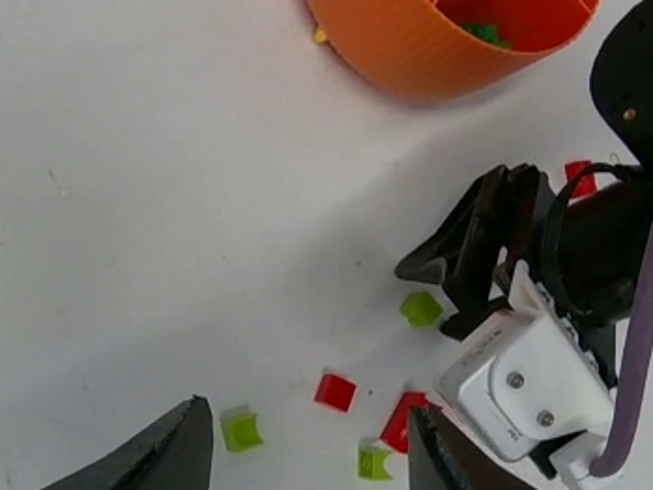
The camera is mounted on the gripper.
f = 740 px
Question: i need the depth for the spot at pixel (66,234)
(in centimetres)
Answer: About 33.9 centimetres from the camera.

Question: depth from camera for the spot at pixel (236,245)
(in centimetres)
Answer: Approximately 37.7 centimetres.

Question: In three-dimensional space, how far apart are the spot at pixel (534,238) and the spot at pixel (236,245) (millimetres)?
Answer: Best guess: 150 millimetres.

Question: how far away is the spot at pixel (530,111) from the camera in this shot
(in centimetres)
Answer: Around 48.9 centimetres.

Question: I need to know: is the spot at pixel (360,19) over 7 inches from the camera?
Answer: yep

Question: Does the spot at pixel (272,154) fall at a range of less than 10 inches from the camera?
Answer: nope

